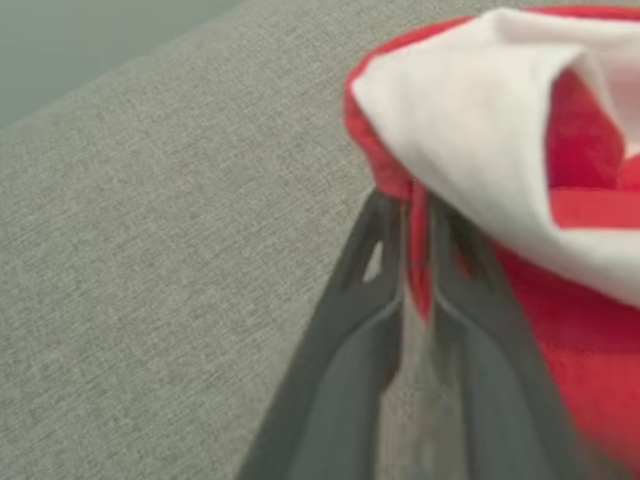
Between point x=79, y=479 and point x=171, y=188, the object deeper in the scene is point x=171, y=188.
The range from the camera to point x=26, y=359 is 22 centimeters.
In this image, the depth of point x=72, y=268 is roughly 23 centimeters.
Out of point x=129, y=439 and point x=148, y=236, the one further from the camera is point x=148, y=236.
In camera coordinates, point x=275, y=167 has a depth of 24 centimeters.
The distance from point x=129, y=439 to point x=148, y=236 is 7 centimeters.
